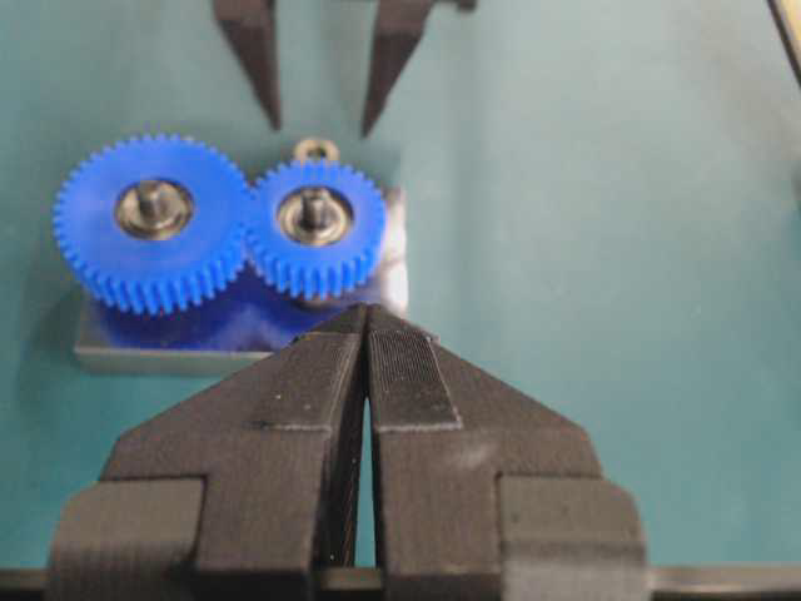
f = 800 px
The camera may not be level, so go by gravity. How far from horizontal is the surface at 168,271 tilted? 4 deg
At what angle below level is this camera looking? 59 deg
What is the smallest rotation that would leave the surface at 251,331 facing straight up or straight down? 6 deg
